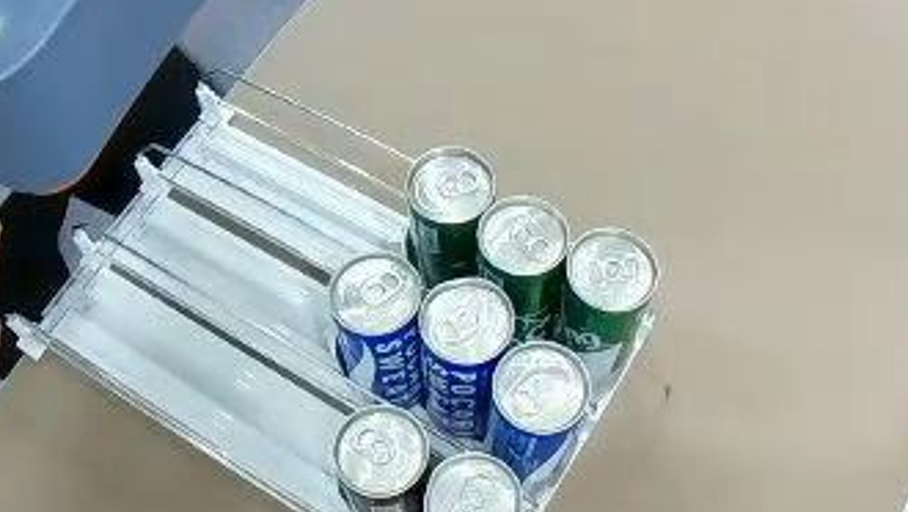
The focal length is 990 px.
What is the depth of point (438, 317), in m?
0.53
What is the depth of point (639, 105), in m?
0.73
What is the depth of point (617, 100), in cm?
73.1
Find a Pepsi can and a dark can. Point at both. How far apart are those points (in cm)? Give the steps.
Pepsi can: at (375, 293), depth ~ 53.6 cm
Dark can: at (381, 444), depth ~ 52.4 cm
Offset in the image plane ~ 8.2 cm
Depth offset = 53.6 - 52.4 = 1.2 cm
Distance = sqrt(offset in the image plane**2 + depth offset**2) = sqrt(8.2**2 + 1.2**2) = 8.3 cm
